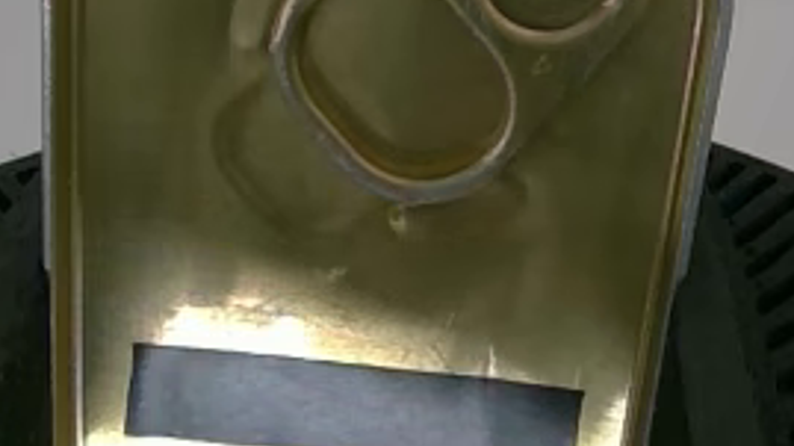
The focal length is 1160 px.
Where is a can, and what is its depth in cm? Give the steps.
Position in the image: (391, 19)
Edge pixels: (49, 227), (665, 315)
Size in the image = sqrt((665 - 49)^2 + (315 - 227)^2) = 622 px
True size ≈ 5.2 cm
Depth = focal length * true size / size in the image = 1160 * 5.2 / 622 = 9.7 cm
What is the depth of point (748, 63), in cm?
22.6
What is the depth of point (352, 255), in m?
0.10
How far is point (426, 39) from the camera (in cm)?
9.3
